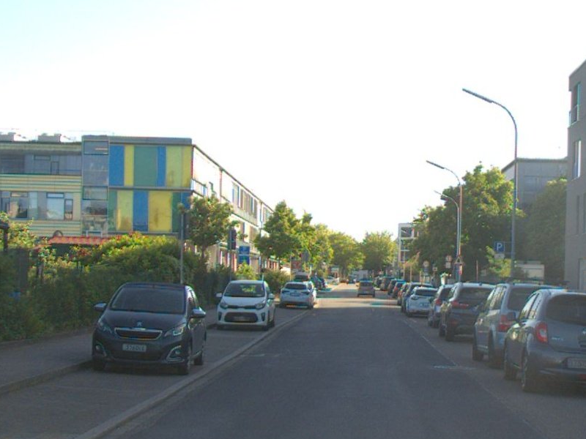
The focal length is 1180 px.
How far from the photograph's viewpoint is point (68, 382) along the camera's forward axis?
56.8ft

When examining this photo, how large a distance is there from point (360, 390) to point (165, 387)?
2.87 metres

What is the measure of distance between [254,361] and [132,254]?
58.5ft

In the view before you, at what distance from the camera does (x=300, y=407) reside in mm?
14429

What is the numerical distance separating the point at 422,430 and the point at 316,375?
7380 mm

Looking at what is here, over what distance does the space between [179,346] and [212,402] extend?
4.27 meters

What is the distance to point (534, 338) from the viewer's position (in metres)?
17.2

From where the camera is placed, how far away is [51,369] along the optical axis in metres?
17.9

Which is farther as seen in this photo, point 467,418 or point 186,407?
point 186,407

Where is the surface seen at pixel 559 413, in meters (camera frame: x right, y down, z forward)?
(3.35, 2.32, 14.57)

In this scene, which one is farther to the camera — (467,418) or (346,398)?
(346,398)

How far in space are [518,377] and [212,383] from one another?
5.51 m

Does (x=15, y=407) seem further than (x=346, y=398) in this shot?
No

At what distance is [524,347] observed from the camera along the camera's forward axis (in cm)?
1770

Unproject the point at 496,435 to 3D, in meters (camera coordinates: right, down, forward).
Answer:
(2.09, 2.12, 12.01)

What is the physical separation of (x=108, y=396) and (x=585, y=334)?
22.5 feet

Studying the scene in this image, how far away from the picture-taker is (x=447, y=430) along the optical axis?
40.1 feet

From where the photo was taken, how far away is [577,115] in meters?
77.4

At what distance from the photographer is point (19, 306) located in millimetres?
23741

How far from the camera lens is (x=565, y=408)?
15030mm

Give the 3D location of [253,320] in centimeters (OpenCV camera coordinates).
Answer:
(-120, 297, 3659)
